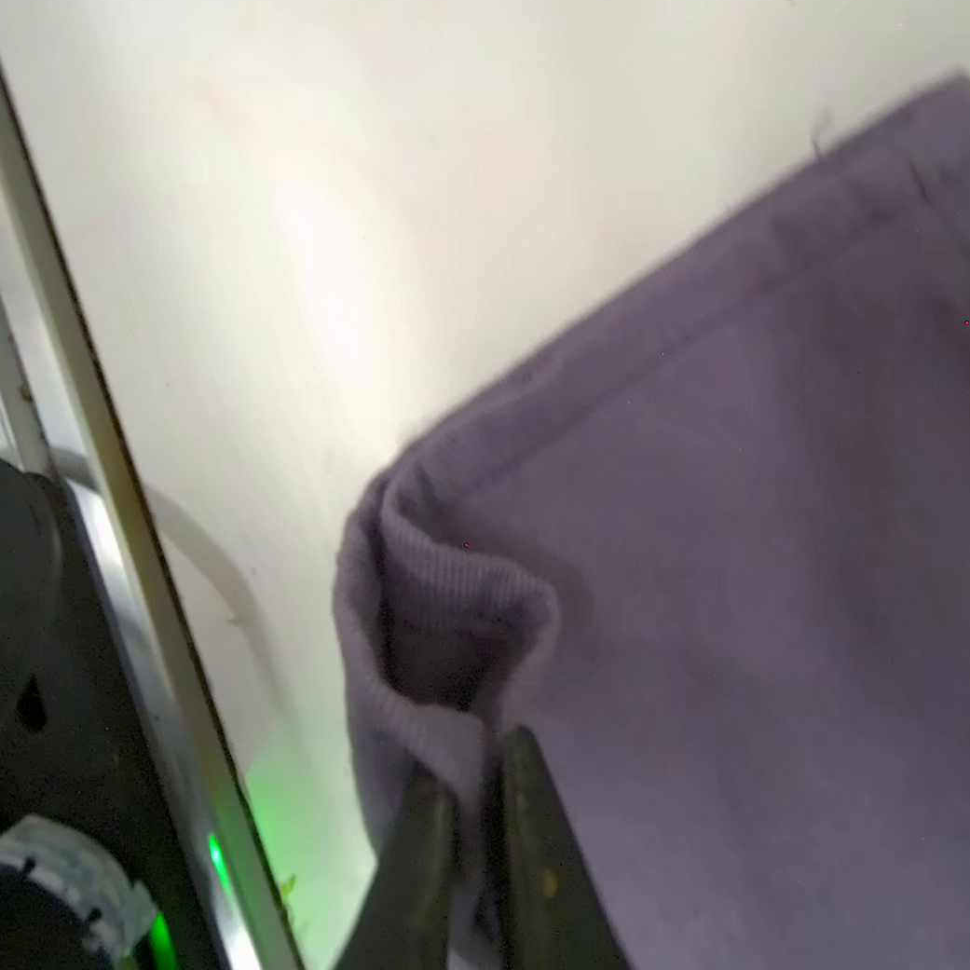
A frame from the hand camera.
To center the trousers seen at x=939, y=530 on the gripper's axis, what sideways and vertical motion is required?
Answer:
right by 8.7 centimetres / up by 1.5 centimetres
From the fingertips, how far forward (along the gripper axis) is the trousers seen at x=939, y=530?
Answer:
3.1 centimetres
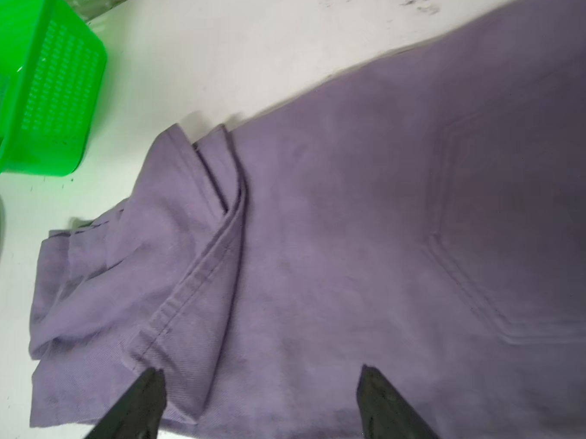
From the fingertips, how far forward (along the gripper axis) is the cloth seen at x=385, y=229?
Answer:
11.1 centimetres
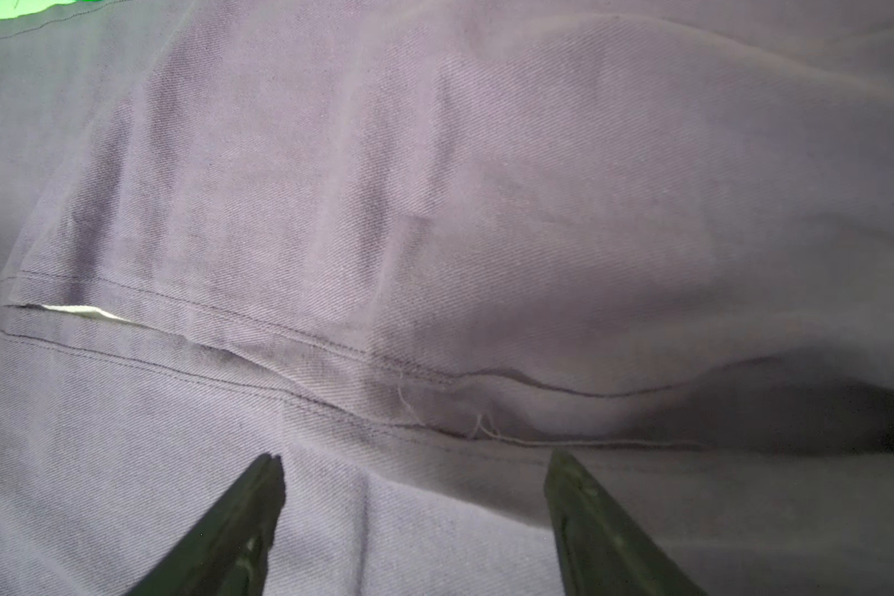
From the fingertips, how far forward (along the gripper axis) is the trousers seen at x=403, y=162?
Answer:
11.1 centimetres
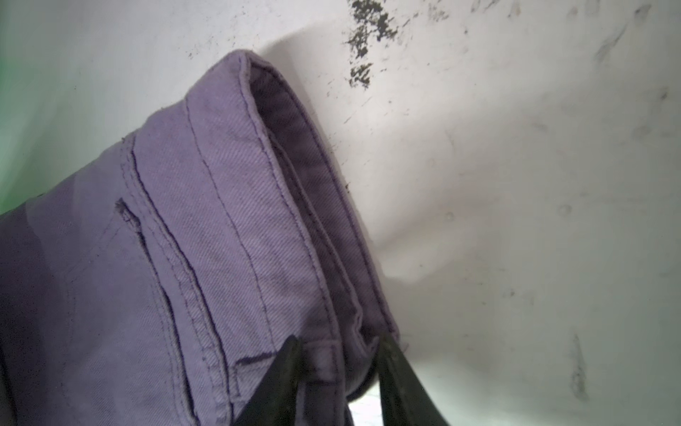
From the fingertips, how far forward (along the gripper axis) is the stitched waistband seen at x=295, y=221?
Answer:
2.0 centimetres
